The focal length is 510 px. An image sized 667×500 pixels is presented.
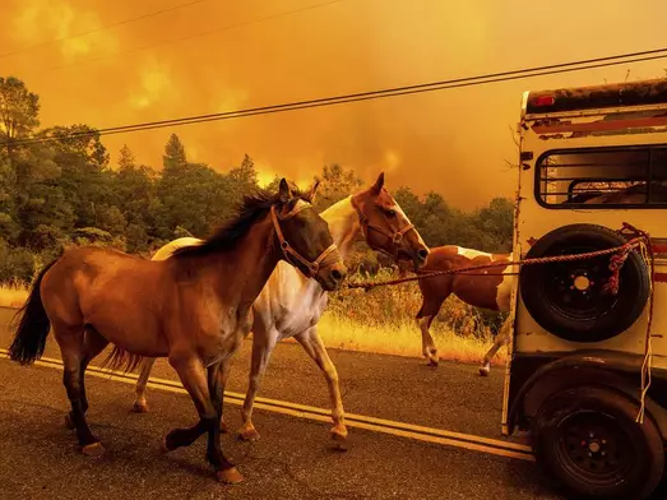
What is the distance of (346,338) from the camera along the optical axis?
9706mm

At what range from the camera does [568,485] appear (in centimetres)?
394

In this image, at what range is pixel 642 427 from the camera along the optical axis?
3704 mm

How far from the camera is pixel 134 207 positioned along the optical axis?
55.1 metres

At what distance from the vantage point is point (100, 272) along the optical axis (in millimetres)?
4839

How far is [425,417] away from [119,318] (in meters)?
3.34

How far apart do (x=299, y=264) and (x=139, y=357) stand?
7.10 ft

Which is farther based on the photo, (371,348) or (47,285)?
(371,348)

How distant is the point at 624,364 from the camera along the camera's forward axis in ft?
12.5

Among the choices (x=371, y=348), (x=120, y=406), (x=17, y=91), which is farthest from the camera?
(x=17, y=91)

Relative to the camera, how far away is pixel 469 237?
4489 centimetres

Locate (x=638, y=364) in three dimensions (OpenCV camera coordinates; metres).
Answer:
(2.26, 0.85, 3.81)

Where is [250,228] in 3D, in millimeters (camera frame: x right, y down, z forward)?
(-723, -183, 4443)

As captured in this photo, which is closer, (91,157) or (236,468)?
(236,468)

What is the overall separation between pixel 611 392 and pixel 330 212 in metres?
3.08

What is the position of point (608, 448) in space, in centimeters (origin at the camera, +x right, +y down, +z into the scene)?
(208, 150, 389)

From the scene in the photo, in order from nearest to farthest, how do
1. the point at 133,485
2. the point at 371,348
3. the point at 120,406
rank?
the point at 133,485 < the point at 120,406 < the point at 371,348

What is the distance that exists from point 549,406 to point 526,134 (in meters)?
2.21

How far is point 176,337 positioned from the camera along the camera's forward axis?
429 centimetres

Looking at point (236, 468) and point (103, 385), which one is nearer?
point (236, 468)

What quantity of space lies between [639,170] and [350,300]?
10.8 metres

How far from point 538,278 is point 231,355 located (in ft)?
8.74

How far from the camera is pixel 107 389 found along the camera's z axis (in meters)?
6.50
